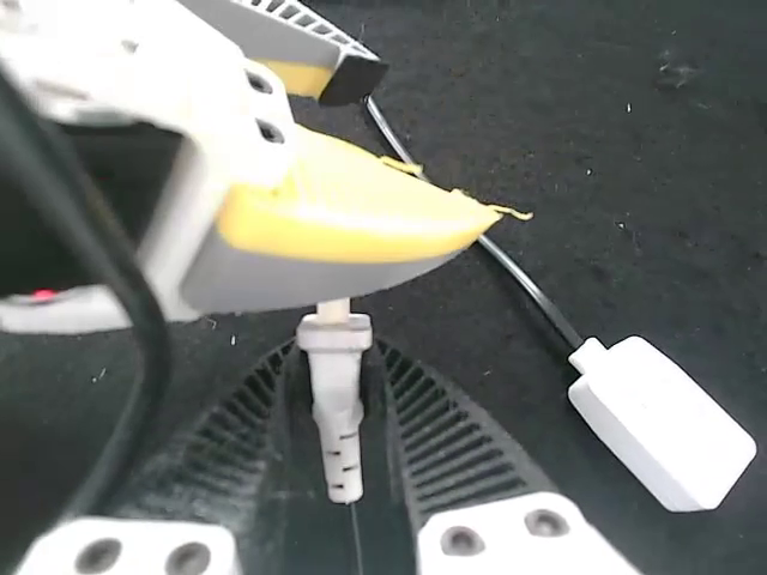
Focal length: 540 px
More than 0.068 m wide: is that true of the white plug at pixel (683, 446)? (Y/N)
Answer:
N
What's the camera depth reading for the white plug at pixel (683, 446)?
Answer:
It's roughly 0.159 m from the lens.
